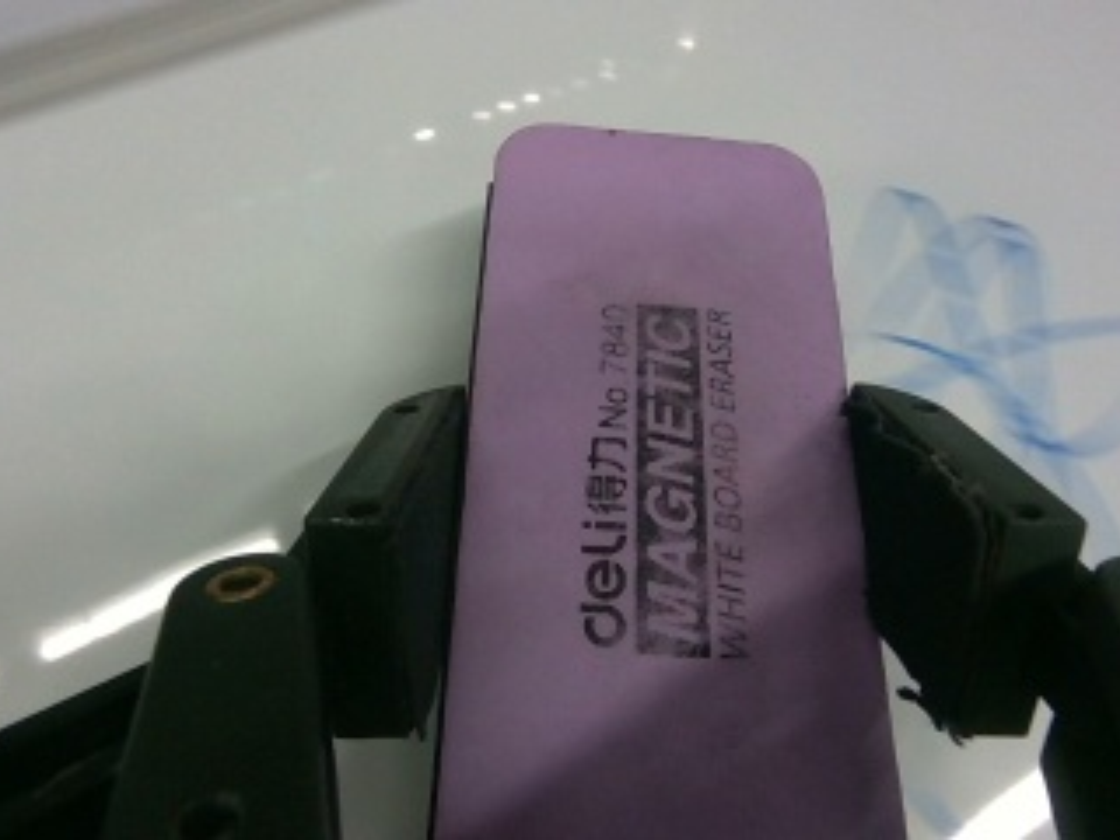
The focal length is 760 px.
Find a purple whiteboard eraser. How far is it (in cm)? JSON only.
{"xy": [670, 705], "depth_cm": 7.6}
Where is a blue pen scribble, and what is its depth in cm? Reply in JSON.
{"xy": [953, 271], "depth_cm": 14.8}
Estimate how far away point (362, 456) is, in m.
0.078
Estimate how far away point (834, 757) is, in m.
0.076
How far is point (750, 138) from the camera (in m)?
0.157
